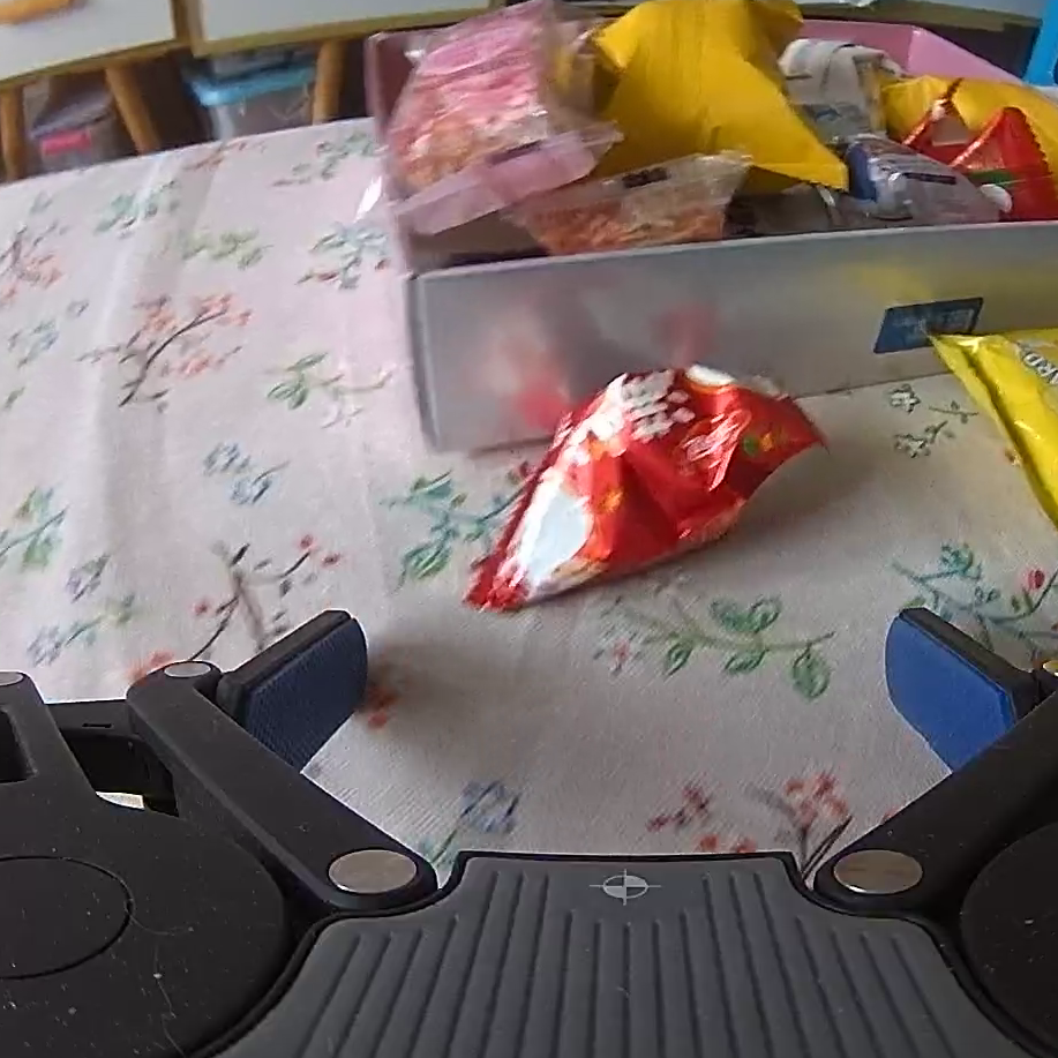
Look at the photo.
Query: To get the white box seen at (x=812, y=321) over to the red snack bag seen at (x=645, y=482), would it have to go right or left in the image?
Result: left
Query: From the red snack bag seen at (x=645, y=482), which vertical direction in the image leads to the white box seen at (x=812, y=321)? Say up or down.
Result: up
Query: Is the measured width of the red snack bag seen at (x=645, y=482) above 46 mm? True or false?
Result: false
